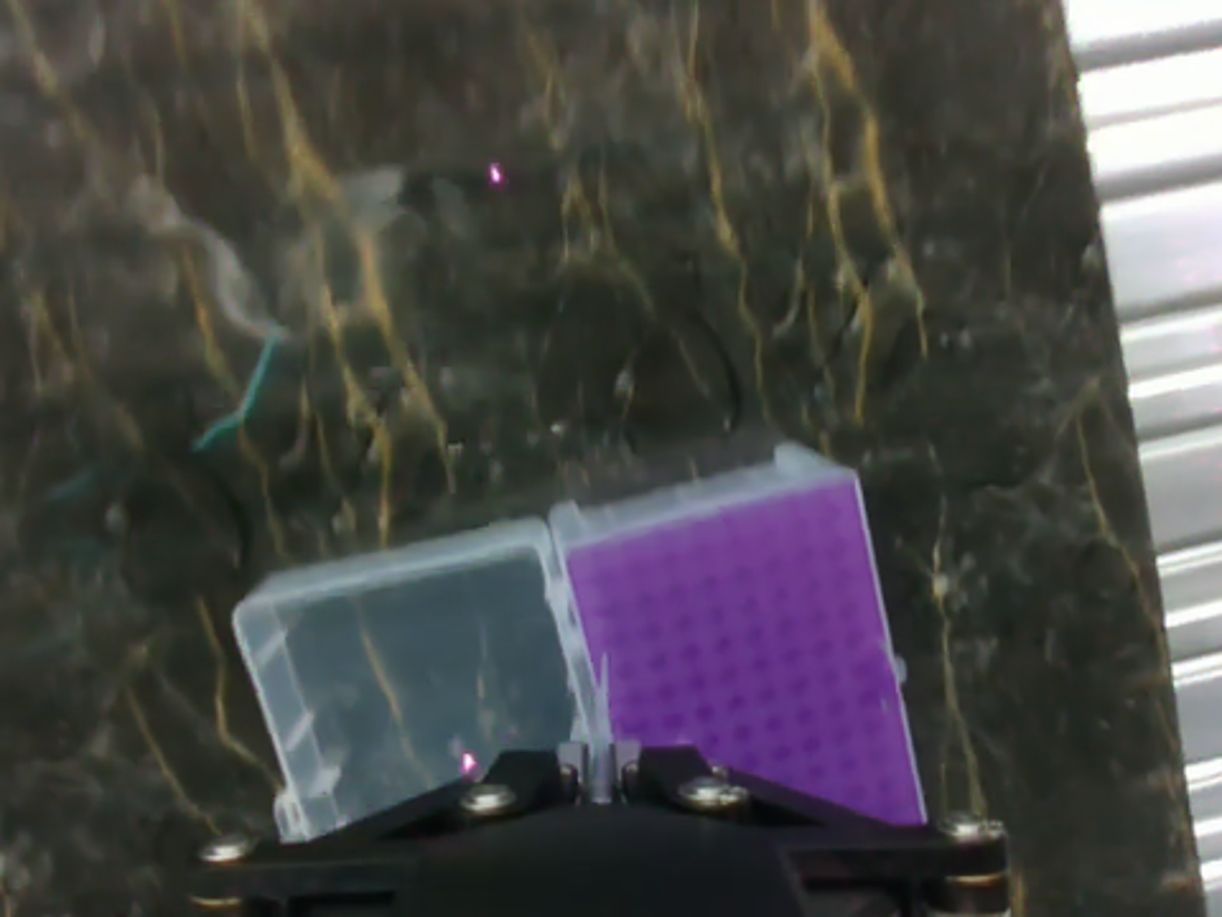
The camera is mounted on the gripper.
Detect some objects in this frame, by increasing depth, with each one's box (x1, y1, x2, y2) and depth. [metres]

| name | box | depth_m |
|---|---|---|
| purple pipette tip box | [552, 446, 924, 825] | 0.307 |
| clear plastic box lid | [234, 520, 593, 841] | 0.341 |

